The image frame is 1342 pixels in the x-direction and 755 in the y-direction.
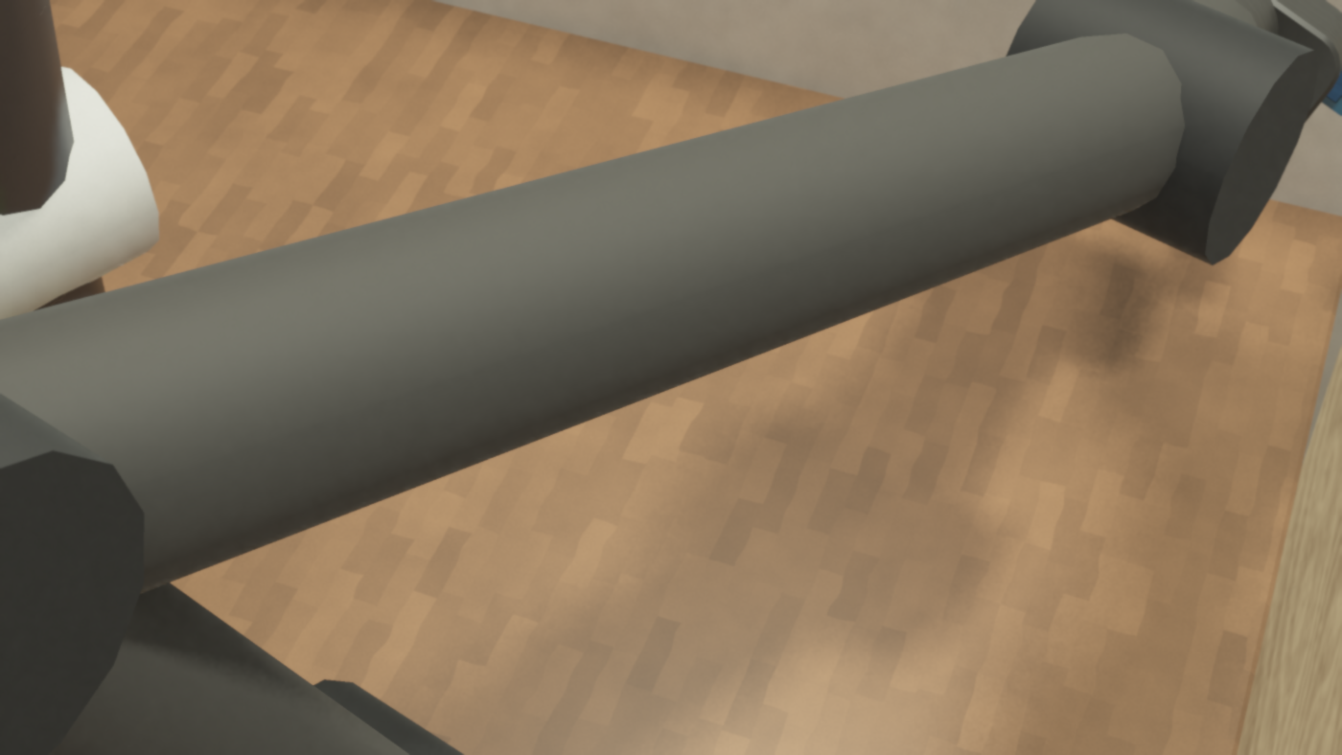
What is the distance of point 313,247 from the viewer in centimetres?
44.6

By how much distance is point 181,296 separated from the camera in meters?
0.416

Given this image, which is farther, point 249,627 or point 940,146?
point 249,627

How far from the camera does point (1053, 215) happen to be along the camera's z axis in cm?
62.2

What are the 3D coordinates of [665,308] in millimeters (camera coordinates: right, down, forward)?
(-1, -15, 493)

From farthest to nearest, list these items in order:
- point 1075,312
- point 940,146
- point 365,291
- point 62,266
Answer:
point 1075,312, point 62,266, point 940,146, point 365,291

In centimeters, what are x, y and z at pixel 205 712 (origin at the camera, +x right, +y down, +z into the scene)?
(-9.2, 6.6, 45.1)

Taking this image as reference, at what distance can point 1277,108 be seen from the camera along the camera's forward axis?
0.680 metres

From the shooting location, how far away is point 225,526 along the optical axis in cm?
41.0

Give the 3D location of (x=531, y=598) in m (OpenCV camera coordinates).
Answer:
(-0.052, 0.083, 0.856)

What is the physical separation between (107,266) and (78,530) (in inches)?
18.64

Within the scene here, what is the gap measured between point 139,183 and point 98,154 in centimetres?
1.8

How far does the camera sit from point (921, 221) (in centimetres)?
56.7

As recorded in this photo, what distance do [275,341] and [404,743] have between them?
8.48 inches

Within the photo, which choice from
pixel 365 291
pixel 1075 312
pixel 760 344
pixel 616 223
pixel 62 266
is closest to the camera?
pixel 365 291

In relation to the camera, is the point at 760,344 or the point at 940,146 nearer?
the point at 760,344

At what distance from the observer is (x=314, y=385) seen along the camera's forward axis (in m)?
0.419

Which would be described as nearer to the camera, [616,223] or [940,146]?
[616,223]

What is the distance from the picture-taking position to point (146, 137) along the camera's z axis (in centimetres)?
103.7

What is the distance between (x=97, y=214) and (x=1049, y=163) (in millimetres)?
358

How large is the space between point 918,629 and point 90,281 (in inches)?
13.02

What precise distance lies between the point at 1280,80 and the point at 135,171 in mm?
393

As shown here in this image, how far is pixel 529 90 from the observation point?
41.89 inches
